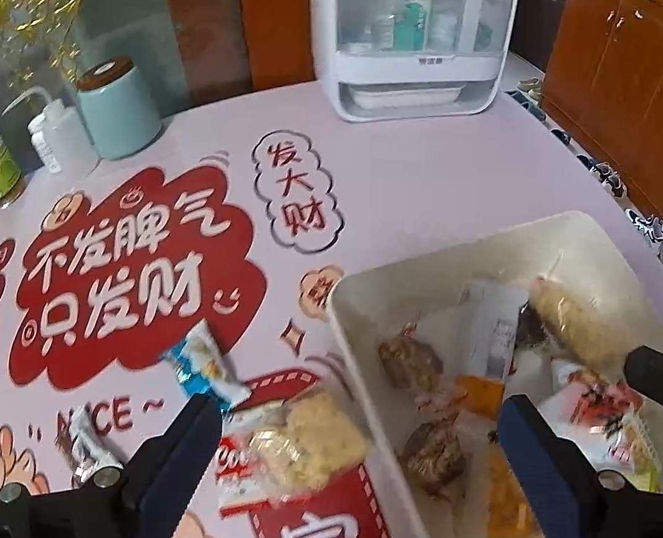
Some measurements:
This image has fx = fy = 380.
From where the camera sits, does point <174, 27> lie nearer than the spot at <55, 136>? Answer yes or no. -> no
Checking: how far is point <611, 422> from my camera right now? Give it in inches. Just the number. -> 7.0
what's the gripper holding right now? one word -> Nothing
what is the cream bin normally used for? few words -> holding or storing small items
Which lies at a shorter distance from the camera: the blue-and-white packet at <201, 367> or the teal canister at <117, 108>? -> blue-and-white packet
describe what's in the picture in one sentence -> A gripper is over a pink table with red and white Chinese lettering, where a few wrapped snacks lie next to a cream bin holding more packets, with a teal canister and a white cabinet-like unit at the back.
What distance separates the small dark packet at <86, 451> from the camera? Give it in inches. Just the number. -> 9.7
